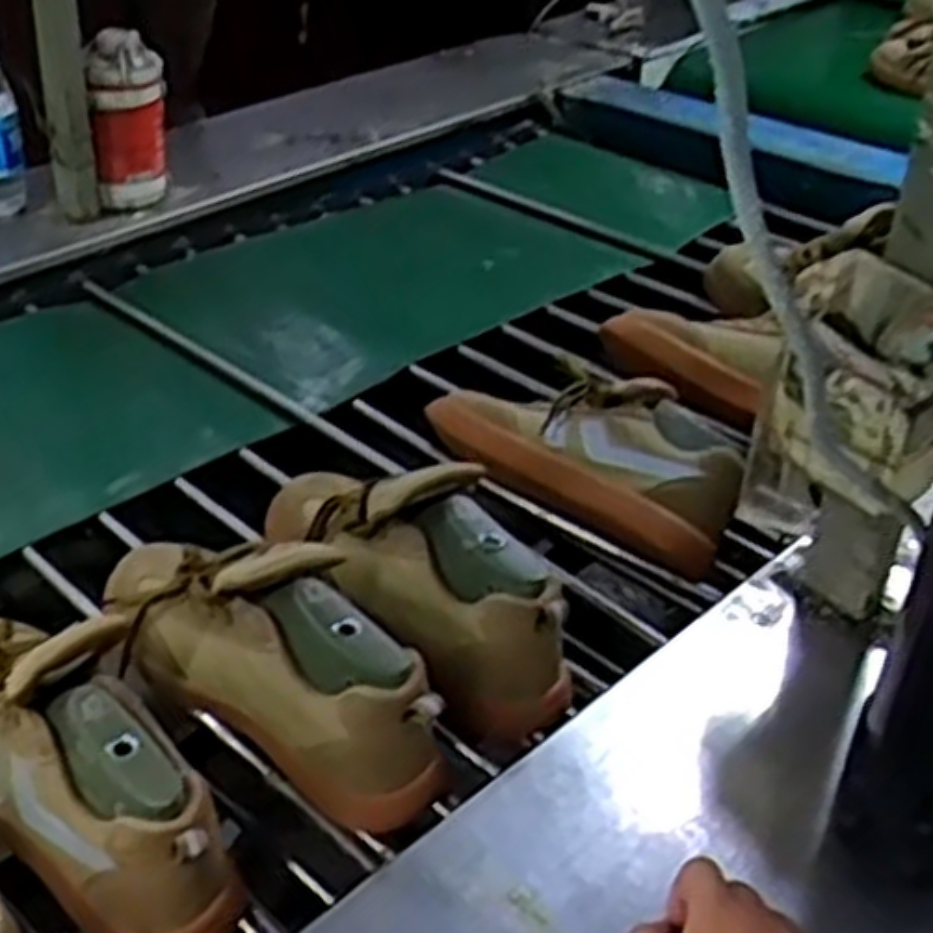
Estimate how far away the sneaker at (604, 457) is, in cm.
102.7
